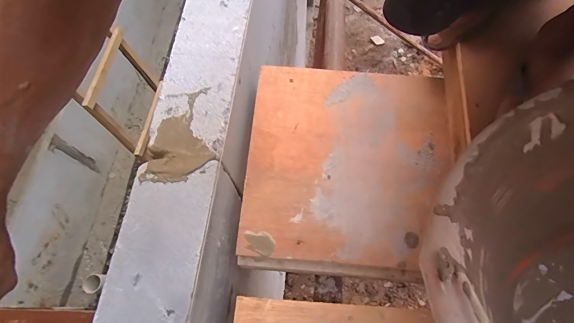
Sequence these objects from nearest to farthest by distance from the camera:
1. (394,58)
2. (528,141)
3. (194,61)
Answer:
(528,141) < (194,61) < (394,58)

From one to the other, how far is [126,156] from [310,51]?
158.8 centimetres

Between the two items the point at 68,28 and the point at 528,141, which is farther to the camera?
the point at 528,141

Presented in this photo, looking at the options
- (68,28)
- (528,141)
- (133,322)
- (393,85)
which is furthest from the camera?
(393,85)

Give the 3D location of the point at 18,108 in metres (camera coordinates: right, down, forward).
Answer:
(-0.188, -0.037, 0.234)

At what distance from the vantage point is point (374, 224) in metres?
0.440

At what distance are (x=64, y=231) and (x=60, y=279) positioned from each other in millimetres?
278

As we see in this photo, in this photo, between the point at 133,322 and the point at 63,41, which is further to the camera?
the point at 133,322

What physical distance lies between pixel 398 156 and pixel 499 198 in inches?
8.43

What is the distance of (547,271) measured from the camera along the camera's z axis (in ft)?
1.096

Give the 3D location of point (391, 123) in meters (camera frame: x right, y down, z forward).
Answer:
(0.156, -0.056, 0.497)

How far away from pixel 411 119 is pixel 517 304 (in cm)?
26.8

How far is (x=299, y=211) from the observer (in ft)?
1.469

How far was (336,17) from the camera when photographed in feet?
2.192

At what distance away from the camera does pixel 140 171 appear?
0.409m

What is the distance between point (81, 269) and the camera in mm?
2021

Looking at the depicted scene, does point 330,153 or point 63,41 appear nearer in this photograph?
point 63,41

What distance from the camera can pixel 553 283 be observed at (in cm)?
32.8

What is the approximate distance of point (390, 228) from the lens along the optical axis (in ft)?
1.440

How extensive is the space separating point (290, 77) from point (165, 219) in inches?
11.40

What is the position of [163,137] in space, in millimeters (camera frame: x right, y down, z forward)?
(-156, -30, 419)

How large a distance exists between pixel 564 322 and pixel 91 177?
2.408 m

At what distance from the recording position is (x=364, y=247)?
1.402ft
